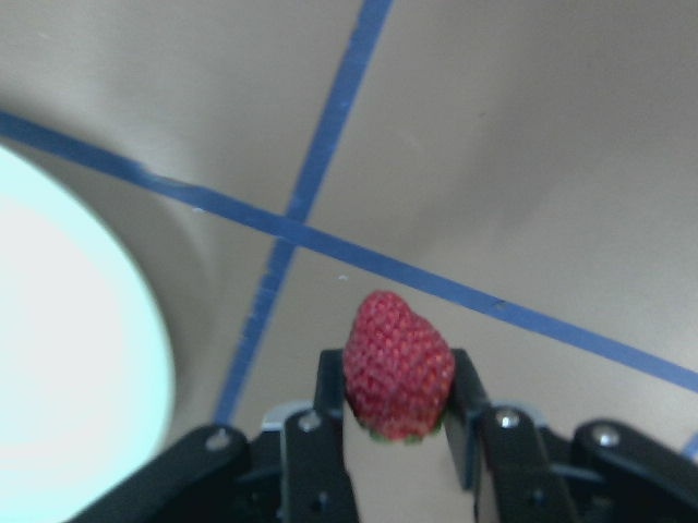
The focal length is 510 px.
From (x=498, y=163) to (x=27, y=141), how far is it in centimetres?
16.7

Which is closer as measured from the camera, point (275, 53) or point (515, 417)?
point (515, 417)

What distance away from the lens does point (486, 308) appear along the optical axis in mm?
215

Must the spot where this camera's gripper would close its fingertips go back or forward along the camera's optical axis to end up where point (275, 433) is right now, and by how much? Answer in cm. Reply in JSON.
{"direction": "back", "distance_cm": 4.9}

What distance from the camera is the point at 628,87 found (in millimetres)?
181

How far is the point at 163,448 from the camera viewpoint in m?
0.234

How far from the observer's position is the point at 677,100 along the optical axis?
18.4cm

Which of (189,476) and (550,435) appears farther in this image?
(550,435)

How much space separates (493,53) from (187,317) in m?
0.153

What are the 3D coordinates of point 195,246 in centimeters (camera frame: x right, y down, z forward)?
(-6.2, -0.5, 19.5)

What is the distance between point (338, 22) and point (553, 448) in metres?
0.140

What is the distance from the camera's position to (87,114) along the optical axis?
0.173 meters

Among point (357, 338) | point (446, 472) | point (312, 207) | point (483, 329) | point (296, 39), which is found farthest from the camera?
point (446, 472)

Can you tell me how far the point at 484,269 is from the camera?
0.207 metres

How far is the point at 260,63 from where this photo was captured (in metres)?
0.170

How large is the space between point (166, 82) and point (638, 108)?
167 millimetres

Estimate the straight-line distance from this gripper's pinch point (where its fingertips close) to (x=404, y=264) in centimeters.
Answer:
5.9

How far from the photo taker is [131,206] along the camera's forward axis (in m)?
0.187

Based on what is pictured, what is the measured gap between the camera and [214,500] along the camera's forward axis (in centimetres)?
10.0

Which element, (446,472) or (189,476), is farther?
(446,472)

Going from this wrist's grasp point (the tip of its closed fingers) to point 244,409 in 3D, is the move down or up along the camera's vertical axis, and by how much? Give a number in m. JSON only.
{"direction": "down", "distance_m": 0.028}

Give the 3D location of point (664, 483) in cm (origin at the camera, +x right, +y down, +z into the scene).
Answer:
(5.5, 4.0, 9.1)

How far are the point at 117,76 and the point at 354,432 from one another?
0.175 metres

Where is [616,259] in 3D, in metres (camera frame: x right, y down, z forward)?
(0.106, 0.000, 0.209)

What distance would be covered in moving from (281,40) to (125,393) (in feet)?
0.487

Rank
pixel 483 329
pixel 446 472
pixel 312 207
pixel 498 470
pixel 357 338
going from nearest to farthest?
1. pixel 498 470
2. pixel 357 338
3. pixel 312 207
4. pixel 483 329
5. pixel 446 472

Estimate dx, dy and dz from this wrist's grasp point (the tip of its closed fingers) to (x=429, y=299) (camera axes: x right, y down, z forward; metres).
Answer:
(0.018, -0.022, 0.052)
